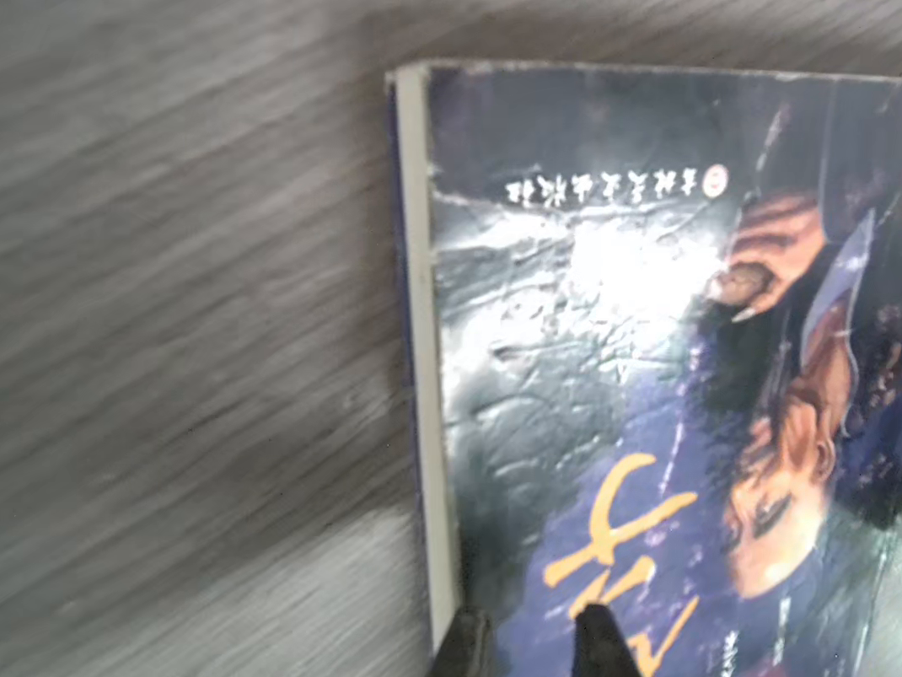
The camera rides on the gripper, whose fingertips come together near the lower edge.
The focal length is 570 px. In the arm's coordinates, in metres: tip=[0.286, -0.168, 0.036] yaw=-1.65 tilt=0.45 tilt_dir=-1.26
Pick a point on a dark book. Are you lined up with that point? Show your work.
Dark book: at (685, 244)
Where the gripper would land: (509, 618)
Error right in the image ≈ 0.034 m
Error up in the image ≈ 0.060 m
Image right, in the arm's axes = (cos(yaw), sin(yaw)) = (cos(-1.65), sin(-1.65)) = (-0.079, -0.997)
Image up, in the arm's axes = (-sin(yaw), cos(yaw)) = (0.997, -0.079)
Move = error right · image right + error up · image up = 0.034 · (-0.079, -0.997) + 0.060 · (0.997, -0.079) = (0.057, -0.039) m
Goal = tip + move = (0.286, -0.168) + (0.057, -0.039) = (0.343, -0.207) m
Length of the move = √(0.057² + (-0.039)²) = 0.069 m
Lined up (within 0.02 m)? 0.069 ≥ 0.02, so no
